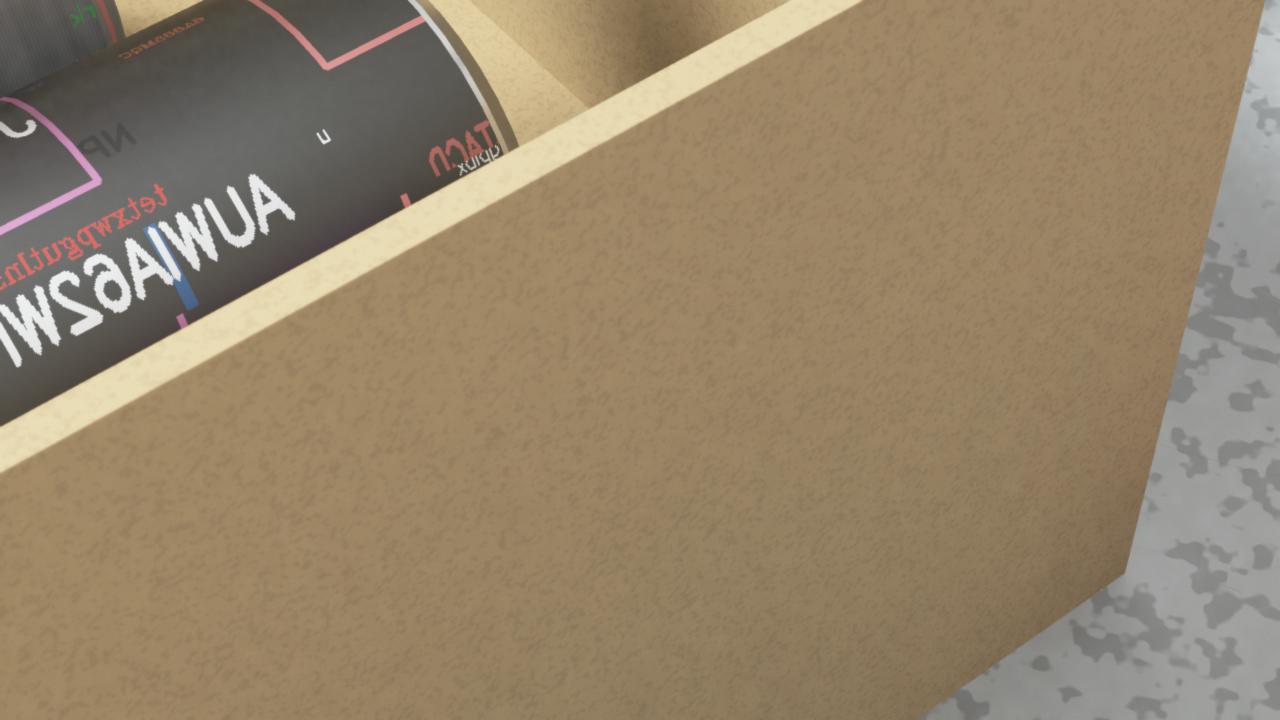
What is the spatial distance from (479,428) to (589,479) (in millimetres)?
26

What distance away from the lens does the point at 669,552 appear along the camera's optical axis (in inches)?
13.65

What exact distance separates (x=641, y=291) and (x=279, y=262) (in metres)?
0.12

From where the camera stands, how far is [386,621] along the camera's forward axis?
1.026 ft

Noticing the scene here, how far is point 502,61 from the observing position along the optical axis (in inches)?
20.96

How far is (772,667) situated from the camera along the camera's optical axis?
389mm

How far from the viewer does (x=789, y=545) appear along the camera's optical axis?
0.37m

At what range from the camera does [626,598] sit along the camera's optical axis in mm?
347

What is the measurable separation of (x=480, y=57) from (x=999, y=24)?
22.8 cm

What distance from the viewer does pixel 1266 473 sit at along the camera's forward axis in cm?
47.0

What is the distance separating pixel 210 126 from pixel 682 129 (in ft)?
0.48

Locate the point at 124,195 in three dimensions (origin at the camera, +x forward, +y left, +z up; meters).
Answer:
(0.408, 0.078, 0.025)

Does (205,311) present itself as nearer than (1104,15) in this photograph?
No

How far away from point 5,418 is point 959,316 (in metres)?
0.14

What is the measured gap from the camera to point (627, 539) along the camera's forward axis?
337 millimetres

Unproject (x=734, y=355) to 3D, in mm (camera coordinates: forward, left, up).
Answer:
(326, -11, 1)

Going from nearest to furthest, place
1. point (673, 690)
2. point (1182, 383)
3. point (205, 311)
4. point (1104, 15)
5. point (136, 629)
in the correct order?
point (136, 629), point (1104, 15), point (673, 690), point (205, 311), point (1182, 383)

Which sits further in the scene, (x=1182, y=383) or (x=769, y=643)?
(x=1182, y=383)

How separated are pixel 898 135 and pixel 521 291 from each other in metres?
0.06

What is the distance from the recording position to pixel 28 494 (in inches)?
10.11

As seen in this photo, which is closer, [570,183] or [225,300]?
[570,183]

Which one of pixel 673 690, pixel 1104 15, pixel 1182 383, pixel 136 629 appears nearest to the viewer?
pixel 136 629

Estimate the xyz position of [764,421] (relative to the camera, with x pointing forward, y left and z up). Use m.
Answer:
(0.341, -0.016, -0.008)
